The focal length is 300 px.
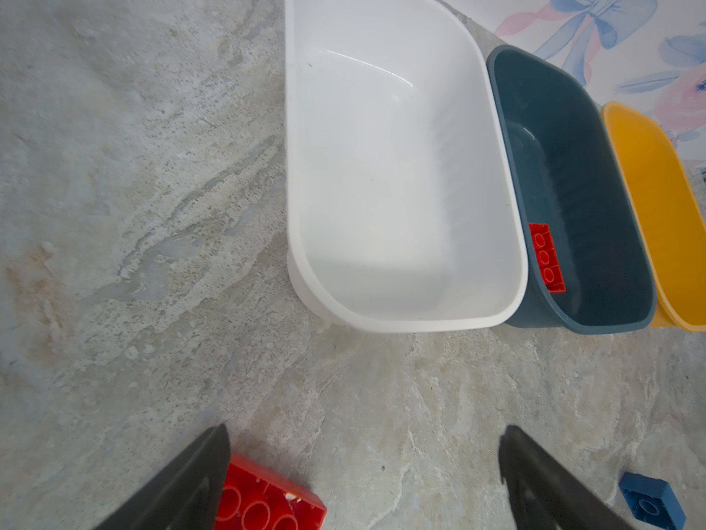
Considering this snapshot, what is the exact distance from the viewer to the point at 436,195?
269 millimetres

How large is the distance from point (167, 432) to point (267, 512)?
64 millimetres

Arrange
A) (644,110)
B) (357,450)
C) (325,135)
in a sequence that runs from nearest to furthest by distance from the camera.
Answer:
(357,450) → (325,135) → (644,110)

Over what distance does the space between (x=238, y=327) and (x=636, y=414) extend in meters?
0.410

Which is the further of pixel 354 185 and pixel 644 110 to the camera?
pixel 644 110

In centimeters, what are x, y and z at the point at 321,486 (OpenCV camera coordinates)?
(-1.8, 12.4, 17.7)

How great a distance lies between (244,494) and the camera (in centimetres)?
14.6

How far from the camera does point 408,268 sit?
23.9 cm

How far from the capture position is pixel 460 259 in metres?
0.247

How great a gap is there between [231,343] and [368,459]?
111 mm

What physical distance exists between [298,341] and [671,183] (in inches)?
19.62

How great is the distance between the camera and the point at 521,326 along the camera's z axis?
10.02 inches

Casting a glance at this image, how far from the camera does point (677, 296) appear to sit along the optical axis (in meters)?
0.354

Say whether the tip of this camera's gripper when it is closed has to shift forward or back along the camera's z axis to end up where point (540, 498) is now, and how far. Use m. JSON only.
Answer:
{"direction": "back", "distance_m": 0.023}

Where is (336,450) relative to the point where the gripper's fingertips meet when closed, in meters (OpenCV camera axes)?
(-0.013, 0.056, 0.092)

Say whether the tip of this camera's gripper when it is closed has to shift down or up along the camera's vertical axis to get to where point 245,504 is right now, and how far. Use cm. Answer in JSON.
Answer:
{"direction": "down", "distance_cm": 5.6}

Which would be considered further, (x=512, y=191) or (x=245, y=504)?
(x=512, y=191)

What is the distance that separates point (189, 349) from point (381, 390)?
0.123 metres

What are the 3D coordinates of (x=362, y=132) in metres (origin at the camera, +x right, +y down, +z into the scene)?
(0.008, -0.105, 0.257)

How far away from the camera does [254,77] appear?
0.771 feet

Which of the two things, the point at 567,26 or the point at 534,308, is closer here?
the point at 534,308

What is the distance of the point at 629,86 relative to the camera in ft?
1.556

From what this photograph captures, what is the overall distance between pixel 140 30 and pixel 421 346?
0.942 ft

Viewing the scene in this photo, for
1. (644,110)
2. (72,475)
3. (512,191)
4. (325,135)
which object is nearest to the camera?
(72,475)

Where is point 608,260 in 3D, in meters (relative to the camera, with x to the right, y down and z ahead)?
(0.256, -0.004, 0.288)

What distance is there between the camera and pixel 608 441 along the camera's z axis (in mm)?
278

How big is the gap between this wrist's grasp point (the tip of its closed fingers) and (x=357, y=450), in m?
0.113
